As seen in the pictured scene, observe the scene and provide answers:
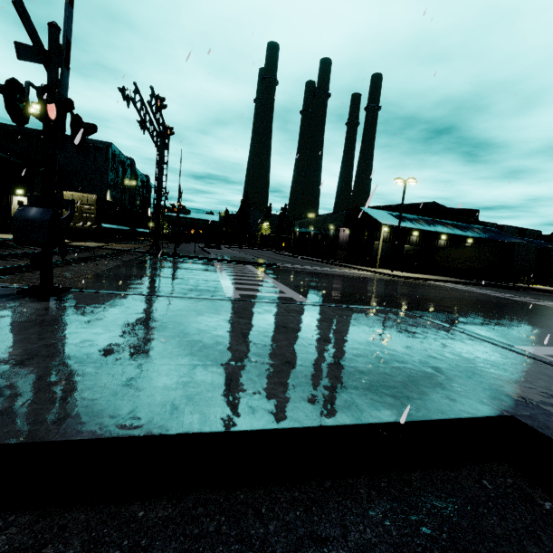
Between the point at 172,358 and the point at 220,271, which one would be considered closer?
the point at 172,358

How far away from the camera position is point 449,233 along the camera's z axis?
1436 inches

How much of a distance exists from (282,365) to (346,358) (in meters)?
1.01

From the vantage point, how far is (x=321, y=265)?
3417 cm

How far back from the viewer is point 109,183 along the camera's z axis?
172 ft

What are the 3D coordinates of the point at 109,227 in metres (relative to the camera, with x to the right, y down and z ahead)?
(-16.63, -4.83, 28.92)

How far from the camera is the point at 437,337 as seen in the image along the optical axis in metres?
5.84

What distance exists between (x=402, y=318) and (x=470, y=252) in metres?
30.6

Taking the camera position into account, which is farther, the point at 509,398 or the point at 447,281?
the point at 447,281

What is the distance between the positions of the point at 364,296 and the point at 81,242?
74.8 feet

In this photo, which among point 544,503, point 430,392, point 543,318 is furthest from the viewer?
point 543,318

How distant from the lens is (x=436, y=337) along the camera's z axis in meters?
5.83

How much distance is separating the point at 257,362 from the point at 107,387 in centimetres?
163

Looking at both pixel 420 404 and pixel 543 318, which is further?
pixel 543 318

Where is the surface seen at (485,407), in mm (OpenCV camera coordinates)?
(2241, 1408, 3088)

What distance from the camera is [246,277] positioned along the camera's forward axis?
14.6 meters

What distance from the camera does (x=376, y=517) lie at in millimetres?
2178

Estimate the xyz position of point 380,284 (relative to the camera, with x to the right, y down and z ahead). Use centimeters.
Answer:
(671, 54, 1859)

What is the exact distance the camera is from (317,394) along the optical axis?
2.99 m

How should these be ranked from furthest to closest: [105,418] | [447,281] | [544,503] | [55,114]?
[447,281], [55,114], [544,503], [105,418]

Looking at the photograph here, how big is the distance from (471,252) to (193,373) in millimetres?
36309

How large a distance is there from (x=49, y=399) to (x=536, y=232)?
264 feet

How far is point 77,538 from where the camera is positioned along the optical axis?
182 centimetres
